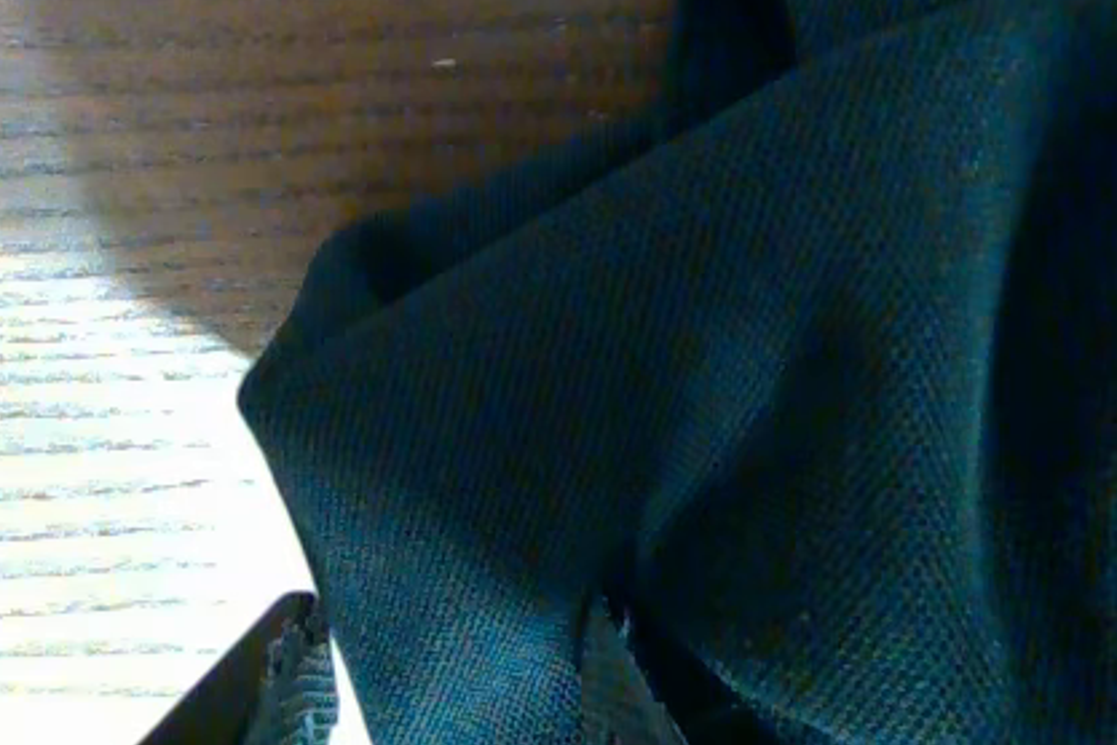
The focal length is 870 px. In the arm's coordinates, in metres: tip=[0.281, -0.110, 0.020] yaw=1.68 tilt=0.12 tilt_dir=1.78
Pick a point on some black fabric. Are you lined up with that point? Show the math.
Black fabric: at (823, 368)
Spot straight below the gripper: (450, 636)
Gap right in the picture ≈ 0.032 m
Gap up in the picture ≈ 0.036 m
Picture right, in the arm's axes = (cos(yaw), sin(yaw)) = (cos(1.68), sin(1.68)) = (-0.109, 0.994)
Picture up, in the arm's axes = (-sin(yaw), cos(yaw)) = (-0.994, -0.109)
Move = gap right × picture right + gap up × picture up = 0.032 × (-0.109, 0.994) + 0.036 × (-0.994, -0.109) = (-0.039, 0.028) m
Goal = tip + move = (0.281, -0.110) + (-0.039, 0.028) = (0.242, -0.082) m
Length of the move = √((-0.039)² + 0.028²) = 0.048 m
Lined up (within 0.02 m)? 0.048 ≥ 0.02, so no
